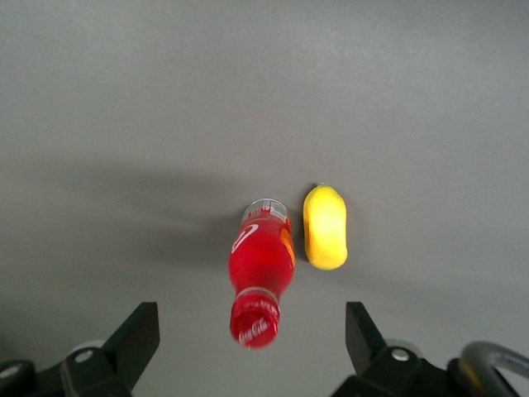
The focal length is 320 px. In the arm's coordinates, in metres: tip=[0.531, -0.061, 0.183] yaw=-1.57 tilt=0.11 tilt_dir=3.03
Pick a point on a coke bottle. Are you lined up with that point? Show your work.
Coke bottle: pixel (261, 258)
Going straight down, the gripper lands at: (255, 254)
Error right in the picture: about 0.004 m
Error up in the picture: about -0.002 m
Picture right, in the arm's axes = (cos(yaw), sin(yaw)) = (cos(-1.57), sin(-1.57)) = (0.001, -1.000)
Picture up, in the arm's axes = (-sin(yaw), cos(yaw)) = (1.000, 0.001)
Move = error right * picture right + error up * picture up = 0.004 * (0.001, -1.000) + (-0.002) * (1.000, 0.001) = (-0.002, -0.004) m
Target = tip + move = (0.531, -0.061) + (-0.002, -0.004) = (0.529, -0.065) m
Distance to move = sqrt((-0.002)^2 + (-0.004)^2) = 0.004 m
Lined up (within 0.02 m)? 0.004 < 0.02, so yes
